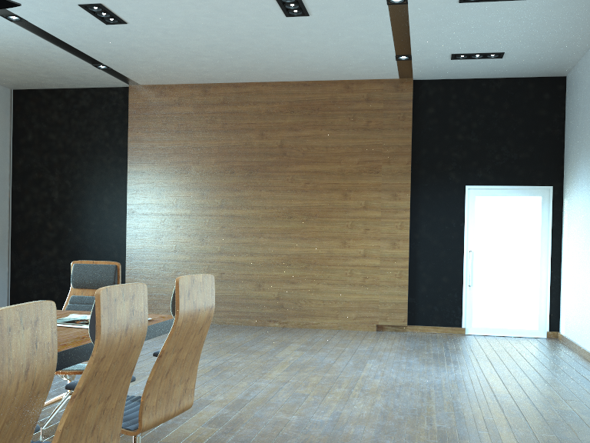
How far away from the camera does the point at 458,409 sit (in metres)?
5.31

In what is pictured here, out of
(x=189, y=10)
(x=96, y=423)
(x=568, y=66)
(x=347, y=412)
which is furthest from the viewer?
(x=568, y=66)

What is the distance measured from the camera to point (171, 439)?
4341mm

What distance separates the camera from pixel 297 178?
10300 mm

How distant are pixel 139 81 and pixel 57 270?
11.0ft

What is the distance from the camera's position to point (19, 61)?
31.2 ft

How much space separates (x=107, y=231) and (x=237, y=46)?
404cm

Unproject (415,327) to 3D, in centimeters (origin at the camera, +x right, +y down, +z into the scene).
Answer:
(177, 156, 996)

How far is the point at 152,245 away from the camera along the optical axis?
10699mm

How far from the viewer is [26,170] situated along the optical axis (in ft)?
37.0

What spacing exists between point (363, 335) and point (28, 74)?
630 cm

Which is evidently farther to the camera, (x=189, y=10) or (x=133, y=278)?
(x=133, y=278)

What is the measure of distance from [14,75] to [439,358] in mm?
7483

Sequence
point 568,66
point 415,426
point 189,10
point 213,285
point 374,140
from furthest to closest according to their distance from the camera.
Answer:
point 374,140 → point 568,66 → point 189,10 → point 415,426 → point 213,285

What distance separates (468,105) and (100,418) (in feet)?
27.7

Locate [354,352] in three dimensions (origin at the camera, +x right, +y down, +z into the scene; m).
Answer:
(0.71, 1.55, 8.00)

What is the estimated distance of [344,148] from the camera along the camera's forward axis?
33.4ft

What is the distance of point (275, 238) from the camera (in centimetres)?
1033

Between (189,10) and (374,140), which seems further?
(374,140)

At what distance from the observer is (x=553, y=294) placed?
965cm

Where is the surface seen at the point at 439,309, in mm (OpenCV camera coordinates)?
(2112, 1291, 9938)

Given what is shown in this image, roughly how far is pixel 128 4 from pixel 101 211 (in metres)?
4.58

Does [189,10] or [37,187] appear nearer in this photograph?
[189,10]
